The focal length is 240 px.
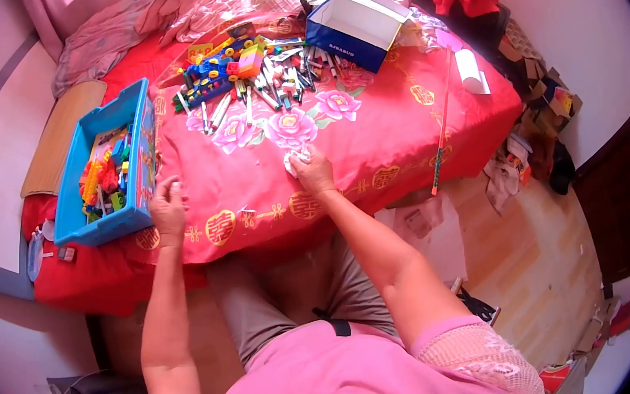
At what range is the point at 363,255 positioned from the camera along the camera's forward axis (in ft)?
1.153

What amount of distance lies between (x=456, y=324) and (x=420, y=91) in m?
0.580

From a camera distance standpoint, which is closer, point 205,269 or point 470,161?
point 205,269

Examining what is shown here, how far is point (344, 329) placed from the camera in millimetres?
402

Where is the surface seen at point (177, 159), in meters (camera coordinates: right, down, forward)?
(-0.337, -0.091, 0.524)

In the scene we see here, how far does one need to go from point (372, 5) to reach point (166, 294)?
0.931 m

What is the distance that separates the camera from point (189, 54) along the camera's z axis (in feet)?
2.134

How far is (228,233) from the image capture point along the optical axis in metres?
0.453

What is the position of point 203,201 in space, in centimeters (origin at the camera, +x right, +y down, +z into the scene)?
(-23.7, 1.2, 48.3)

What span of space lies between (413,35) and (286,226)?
0.767 m

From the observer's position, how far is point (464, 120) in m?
0.548

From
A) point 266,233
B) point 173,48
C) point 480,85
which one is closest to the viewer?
point 266,233

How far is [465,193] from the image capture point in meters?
0.983

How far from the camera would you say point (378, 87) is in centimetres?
58.2

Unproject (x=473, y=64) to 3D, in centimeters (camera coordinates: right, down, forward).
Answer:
(52.4, -42.0, 57.7)

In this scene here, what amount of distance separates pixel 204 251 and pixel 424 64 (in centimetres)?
79.3

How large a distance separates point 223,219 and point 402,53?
70.4 centimetres

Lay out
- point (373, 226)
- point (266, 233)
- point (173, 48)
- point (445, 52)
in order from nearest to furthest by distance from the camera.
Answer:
1. point (373, 226)
2. point (266, 233)
3. point (445, 52)
4. point (173, 48)

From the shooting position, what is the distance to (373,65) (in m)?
0.590

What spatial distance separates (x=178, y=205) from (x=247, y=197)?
0.519 ft

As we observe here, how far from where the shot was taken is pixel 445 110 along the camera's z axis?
0.554 metres

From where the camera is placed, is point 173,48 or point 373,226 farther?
point 173,48

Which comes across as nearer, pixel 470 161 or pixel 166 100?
pixel 166 100
